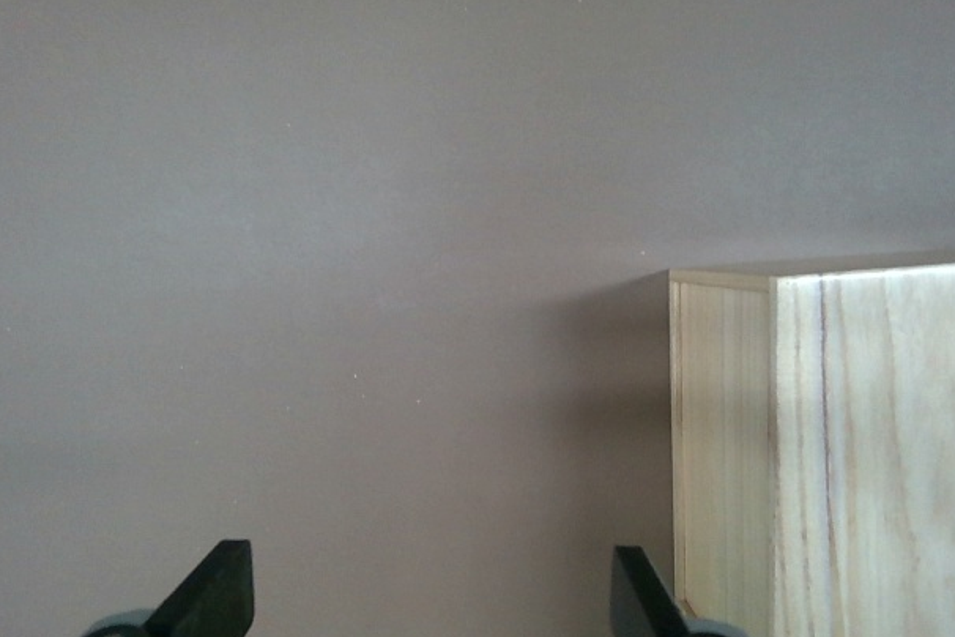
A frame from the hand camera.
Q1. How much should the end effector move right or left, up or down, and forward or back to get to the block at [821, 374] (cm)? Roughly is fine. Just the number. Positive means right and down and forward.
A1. (+23, -3, +22)

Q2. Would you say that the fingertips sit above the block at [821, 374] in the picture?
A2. no

